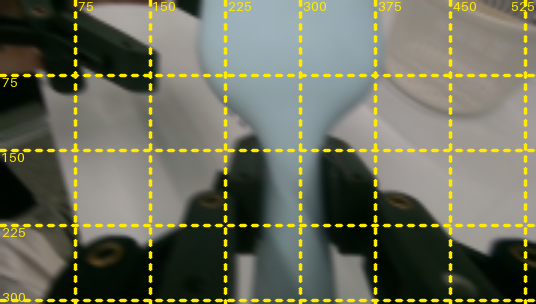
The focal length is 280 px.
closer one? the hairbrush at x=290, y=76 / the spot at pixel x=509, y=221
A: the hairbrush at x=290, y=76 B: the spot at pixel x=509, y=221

A: the hairbrush at x=290, y=76

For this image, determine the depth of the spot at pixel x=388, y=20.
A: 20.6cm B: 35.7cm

B: 35.7cm

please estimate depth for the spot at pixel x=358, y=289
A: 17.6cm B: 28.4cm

A: 17.6cm

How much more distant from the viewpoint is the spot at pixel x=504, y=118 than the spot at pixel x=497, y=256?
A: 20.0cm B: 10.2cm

A: 20.0cm

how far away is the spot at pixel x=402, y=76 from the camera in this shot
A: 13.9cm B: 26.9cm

B: 26.9cm

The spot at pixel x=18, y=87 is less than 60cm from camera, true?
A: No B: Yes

A: No

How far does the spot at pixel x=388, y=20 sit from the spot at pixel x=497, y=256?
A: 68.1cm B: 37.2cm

B: 37.2cm

